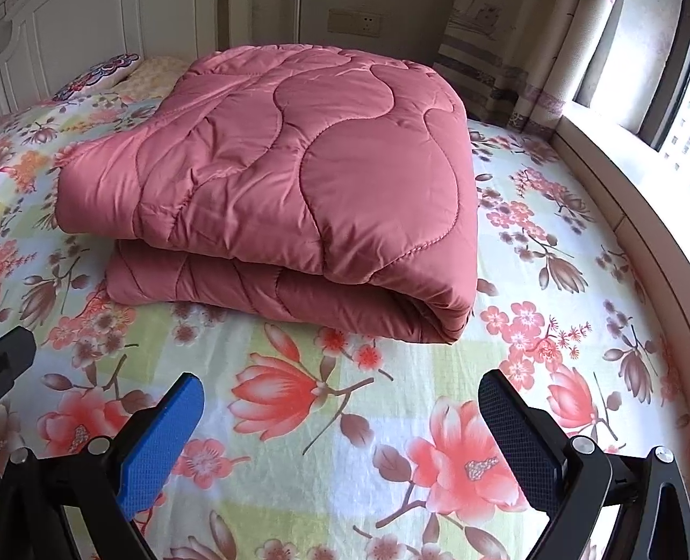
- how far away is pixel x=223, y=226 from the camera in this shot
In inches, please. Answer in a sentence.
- Measured from the camera, pixel x=223, y=226 is 6 inches away.
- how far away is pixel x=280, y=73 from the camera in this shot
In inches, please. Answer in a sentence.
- Measured from the camera, pixel x=280, y=73 is 9 inches away.
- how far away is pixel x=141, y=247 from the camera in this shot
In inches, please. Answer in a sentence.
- Measured from the camera, pixel x=141, y=247 is 8 inches away.
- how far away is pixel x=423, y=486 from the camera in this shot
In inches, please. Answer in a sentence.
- Measured from the camera, pixel x=423, y=486 is 6 inches away.
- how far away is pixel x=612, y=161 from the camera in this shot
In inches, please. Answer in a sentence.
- Measured from the camera, pixel x=612, y=161 is 13 inches away.
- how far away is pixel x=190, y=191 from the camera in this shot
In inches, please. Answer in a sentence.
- Measured from the camera, pixel x=190, y=191 is 6 inches away.
